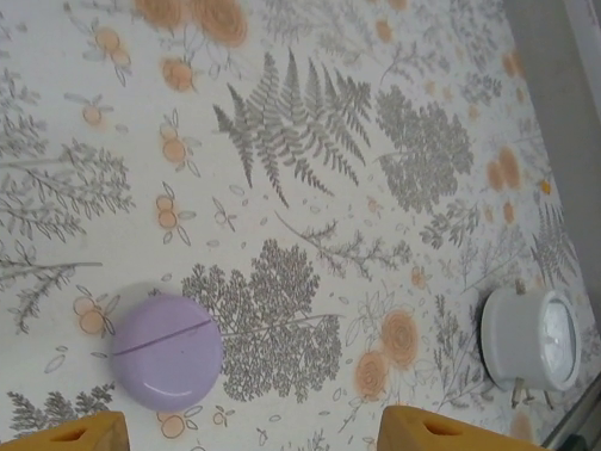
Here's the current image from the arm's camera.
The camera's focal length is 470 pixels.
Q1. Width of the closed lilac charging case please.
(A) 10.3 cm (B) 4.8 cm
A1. (B) 4.8 cm

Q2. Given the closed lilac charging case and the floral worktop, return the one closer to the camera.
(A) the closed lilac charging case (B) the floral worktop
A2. (A) the closed lilac charging case

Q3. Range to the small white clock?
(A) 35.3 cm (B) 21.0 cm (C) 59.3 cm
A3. (A) 35.3 cm

